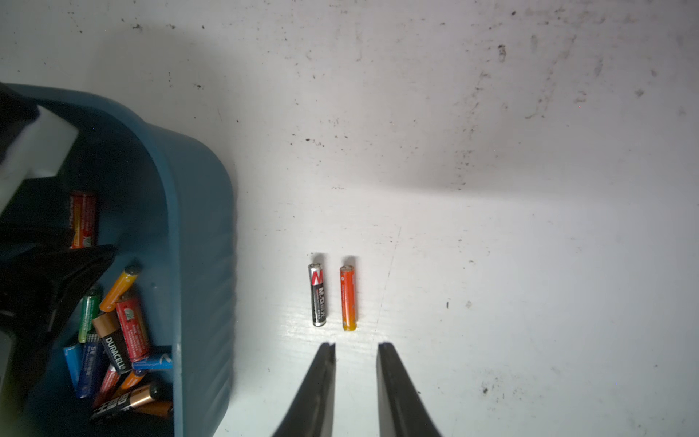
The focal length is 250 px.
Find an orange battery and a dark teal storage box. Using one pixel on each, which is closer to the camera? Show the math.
Orange battery: pixel (346, 270), depth: about 16.9 cm
Dark teal storage box: pixel (183, 176), depth: about 12.5 cm
Comparison: 12.5 < 16.9
Closer to the camera: dark teal storage box
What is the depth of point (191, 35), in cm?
16.7
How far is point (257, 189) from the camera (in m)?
0.176
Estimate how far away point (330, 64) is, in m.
0.159
